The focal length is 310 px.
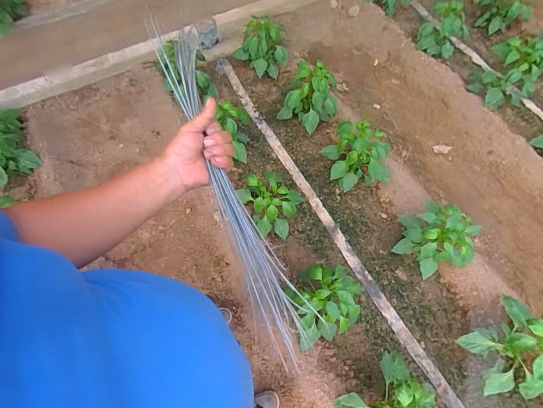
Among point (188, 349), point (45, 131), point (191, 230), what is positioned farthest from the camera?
point (45, 131)

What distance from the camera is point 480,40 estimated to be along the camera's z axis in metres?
2.143

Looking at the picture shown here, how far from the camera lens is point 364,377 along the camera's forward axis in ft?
4.093

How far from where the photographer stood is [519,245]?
1.473m

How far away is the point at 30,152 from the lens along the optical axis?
1.548 m

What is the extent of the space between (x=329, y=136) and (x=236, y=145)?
1.749 ft

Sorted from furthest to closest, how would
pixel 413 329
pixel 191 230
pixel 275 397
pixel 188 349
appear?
pixel 191 230 → pixel 413 329 → pixel 275 397 → pixel 188 349

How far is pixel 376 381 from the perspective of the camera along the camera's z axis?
1.231 m

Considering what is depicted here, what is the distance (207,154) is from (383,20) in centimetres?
219.2

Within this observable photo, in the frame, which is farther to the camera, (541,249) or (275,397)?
(541,249)

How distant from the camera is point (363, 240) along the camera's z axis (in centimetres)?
151.7

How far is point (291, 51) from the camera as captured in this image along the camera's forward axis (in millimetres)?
1869

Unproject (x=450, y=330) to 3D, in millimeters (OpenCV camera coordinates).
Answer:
(760, 538, 1324)

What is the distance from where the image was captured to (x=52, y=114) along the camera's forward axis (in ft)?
5.574

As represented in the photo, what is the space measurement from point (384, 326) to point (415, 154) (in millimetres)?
932

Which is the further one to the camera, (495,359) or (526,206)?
(526,206)

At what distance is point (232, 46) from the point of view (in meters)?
1.941

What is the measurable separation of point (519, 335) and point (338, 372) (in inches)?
24.86

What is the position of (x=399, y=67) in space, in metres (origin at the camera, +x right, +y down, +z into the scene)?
(0.801, -0.854, 1.958)

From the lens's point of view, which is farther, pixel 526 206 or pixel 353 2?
pixel 353 2

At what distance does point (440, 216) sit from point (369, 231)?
0.353m

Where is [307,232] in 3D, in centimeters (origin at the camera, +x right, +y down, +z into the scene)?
(17.7, 13.8, 152.2)

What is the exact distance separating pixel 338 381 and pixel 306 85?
1333mm
